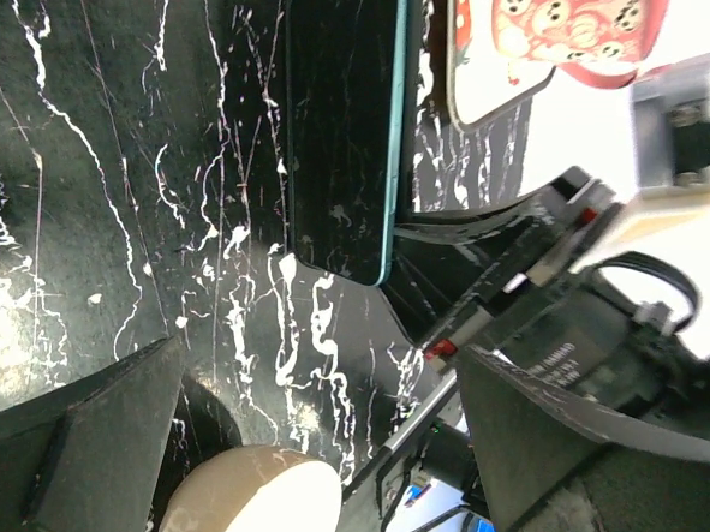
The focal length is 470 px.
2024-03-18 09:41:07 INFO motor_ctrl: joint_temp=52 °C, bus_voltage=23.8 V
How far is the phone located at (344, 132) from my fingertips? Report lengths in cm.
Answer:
From the fingertips, the distance to the phone located at (344, 132) comes to 13.1 cm.
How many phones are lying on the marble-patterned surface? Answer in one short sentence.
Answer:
There is one phone.
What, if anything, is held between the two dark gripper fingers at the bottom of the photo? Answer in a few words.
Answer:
Nothing
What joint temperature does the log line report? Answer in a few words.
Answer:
52 °C
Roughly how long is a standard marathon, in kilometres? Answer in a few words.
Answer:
About 42 kilometres
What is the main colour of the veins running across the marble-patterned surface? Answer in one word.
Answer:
White
